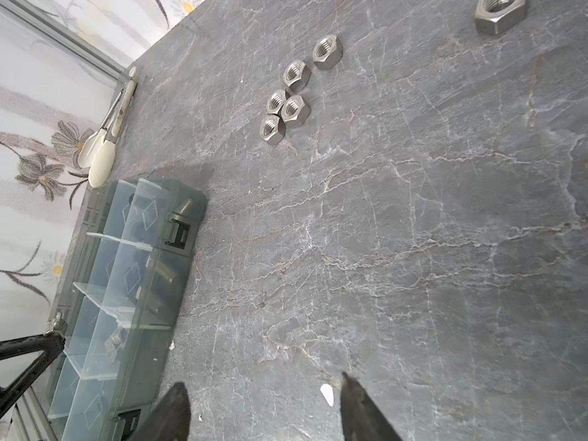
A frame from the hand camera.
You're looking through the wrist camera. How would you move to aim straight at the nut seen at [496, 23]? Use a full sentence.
The alignment correction needed for the nut seen at [496, 23] in the gripper's frame is 14.1 cm right and 11.5 cm up.

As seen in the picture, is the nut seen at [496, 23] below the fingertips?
No.

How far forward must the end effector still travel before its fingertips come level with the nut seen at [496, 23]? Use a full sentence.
The axial distance from the jaws to the nut seen at [496, 23] is 14.2 cm.

